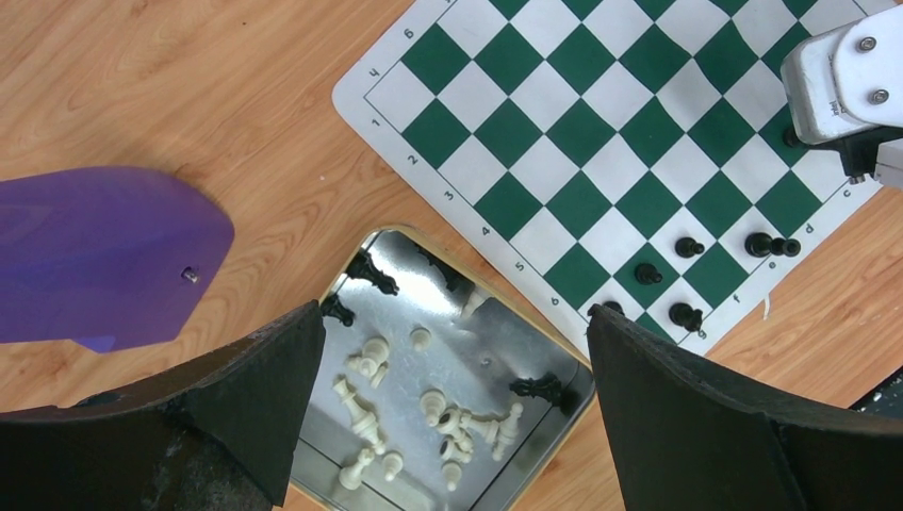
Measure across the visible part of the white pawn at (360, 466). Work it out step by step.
Real size: about 3.2 cm
Endpoints: (342, 485), (374, 453)
Size in the image = sqrt((374 - 342)^2 + (485 - 453)^2) = 45 px
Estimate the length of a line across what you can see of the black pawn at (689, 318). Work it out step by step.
Real size: about 2.4 cm
Endpoints: (670, 310), (701, 324)
Size in the image = sqrt((701 - 670)^2 + (324 - 310)^2) = 34 px
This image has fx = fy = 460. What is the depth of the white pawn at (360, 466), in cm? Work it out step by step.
Depth = focal length * real size / size in the image = 460 * 3.2 / 45 = 32.7 cm
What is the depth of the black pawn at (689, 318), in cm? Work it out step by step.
Depth = focal length * real size / size in the image = 460 * 2.4 / 34 = 32.5 cm
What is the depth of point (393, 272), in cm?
34.0
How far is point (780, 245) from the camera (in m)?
0.31
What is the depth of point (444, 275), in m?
0.34
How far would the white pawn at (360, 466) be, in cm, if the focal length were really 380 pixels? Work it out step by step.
Depth = focal length * real size / size in the image = 380 * 3.2 / 45 = 27.0 cm
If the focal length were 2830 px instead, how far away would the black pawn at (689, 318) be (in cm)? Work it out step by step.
Depth = focal length * real size / size in the image = 2830 * 2.4 / 34 = 199.8 cm
